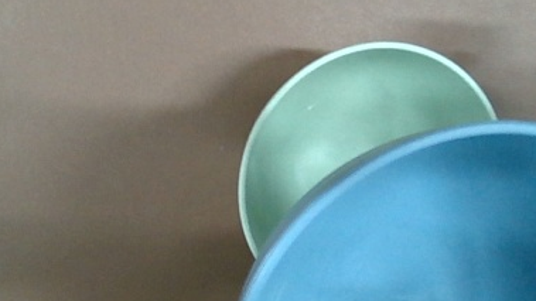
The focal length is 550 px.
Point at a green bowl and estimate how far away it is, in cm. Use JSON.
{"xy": [358, 120], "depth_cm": 30.0}
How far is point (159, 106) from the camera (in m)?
0.284
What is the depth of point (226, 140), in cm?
29.5
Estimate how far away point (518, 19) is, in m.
0.317
